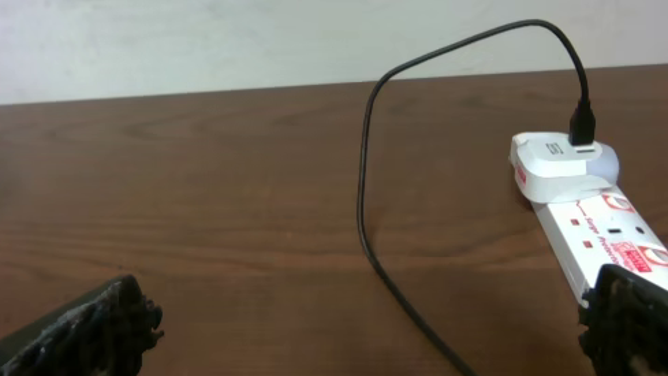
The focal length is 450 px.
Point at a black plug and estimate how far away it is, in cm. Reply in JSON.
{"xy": [582, 126], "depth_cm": 32.6}
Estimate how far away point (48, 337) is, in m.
0.067
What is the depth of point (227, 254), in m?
0.347
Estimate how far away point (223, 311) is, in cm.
30.0
